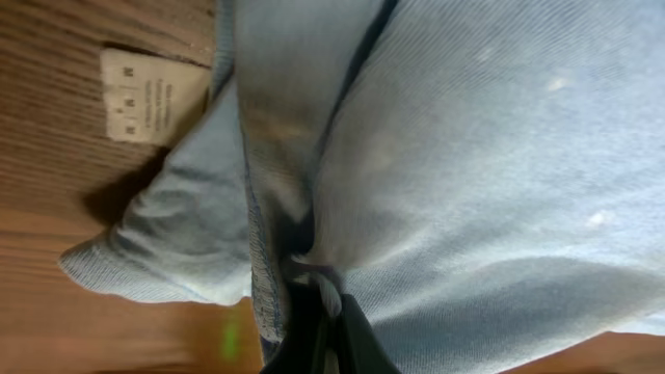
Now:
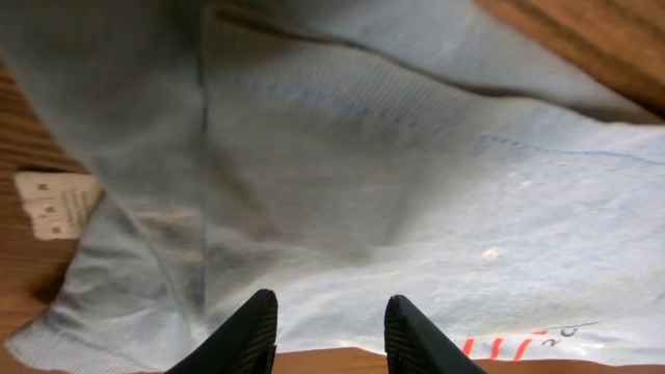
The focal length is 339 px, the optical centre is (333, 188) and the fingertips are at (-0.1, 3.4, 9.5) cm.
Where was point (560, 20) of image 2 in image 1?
out of view
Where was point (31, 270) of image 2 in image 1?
[91, 179]
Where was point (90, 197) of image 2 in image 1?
[178, 94]
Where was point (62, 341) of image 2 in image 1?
[126, 267]
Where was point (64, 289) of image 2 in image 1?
[134, 212]
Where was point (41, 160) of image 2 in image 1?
[130, 37]
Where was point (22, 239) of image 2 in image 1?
[91, 137]
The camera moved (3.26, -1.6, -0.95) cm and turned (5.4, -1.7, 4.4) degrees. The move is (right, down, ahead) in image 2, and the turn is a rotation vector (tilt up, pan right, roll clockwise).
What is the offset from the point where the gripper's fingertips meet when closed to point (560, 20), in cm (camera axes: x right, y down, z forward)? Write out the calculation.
Same point in image 1: out of view, so can't triangulate
Estimated depth ≈ 8.2 cm
Right of the camera = (x − centre x) × depth / focal length = (560 − 333) × 8.2 / 339 = 5.5 cm
Down from the camera = (y − centre y) × depth / focal length = (20 − 188) × 8.2 / 339 = -4.1 cm
Offset = (right, down, depth) − fingertips = (5.5, -4.1, 8.2) − (-0.1, 3.4, 9.5) = (5.6, -7.5, -1.3) cm
Between the fingers? no
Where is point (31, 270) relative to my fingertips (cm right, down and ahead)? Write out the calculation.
Same point in image 1: (91, 179)
Lens distortion: small
Corrected for the turn = (91, 179) rotated by (-5.4, 1.7, -4.4) degrees = (106, 229)
Shift in x = 106 − 31 = 75 px
Pixels from centre = 106 − 333 = -227 px
Depth = (focal length × move right − pixels from centre × move ahead) / shift = (339 × 3.26 − (-227) × (-0.95)) / 75 = (1105.14 − 215.65) / 75 = 889.49 / 75 = 11.9 cm
Right of the camera ≈ -10.8 cm
Down from the camera ≈ 2.9 cm
Offset = (right, down, depth) − fingertips = (-10.8, 2.9, 11.9) − (-0.1, 3.4, 9.5) = (-10.7, -0.5, 2.4) cm
Between the fingers? no
